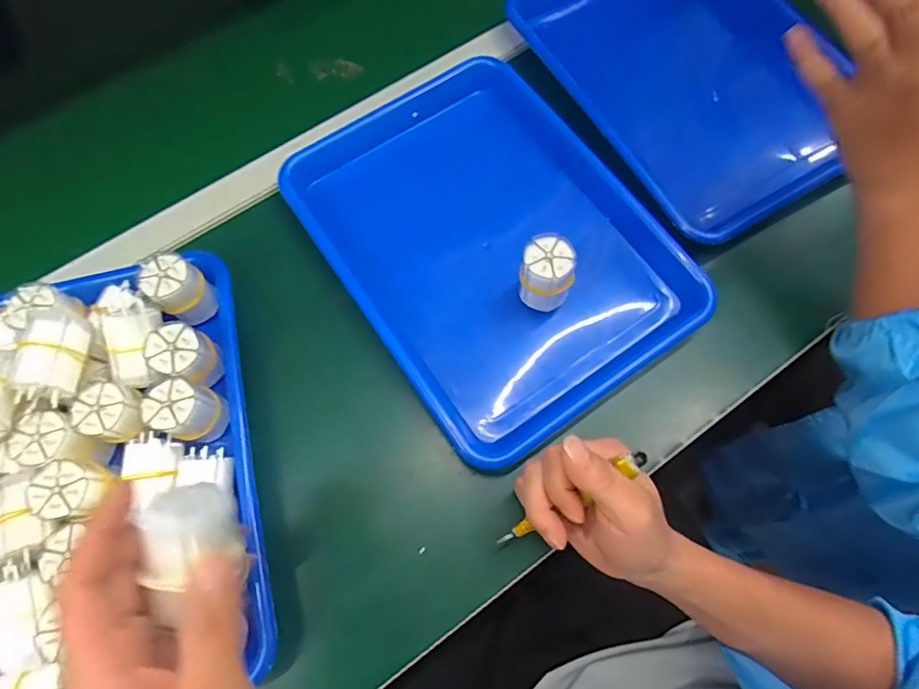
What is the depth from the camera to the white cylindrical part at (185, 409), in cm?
37.9
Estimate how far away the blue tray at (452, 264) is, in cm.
45.3
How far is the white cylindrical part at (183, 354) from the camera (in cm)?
38.5
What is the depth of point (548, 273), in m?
0.392
